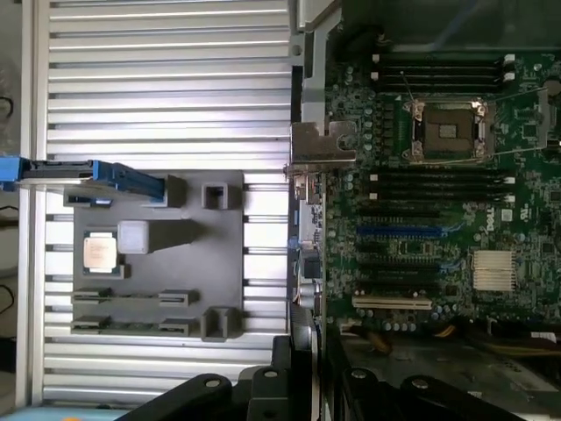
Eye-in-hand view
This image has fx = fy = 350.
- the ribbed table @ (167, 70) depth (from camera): 17 inches
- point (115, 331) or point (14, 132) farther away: Point (14, 132)
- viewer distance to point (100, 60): 18 inches
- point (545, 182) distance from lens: 15 inches
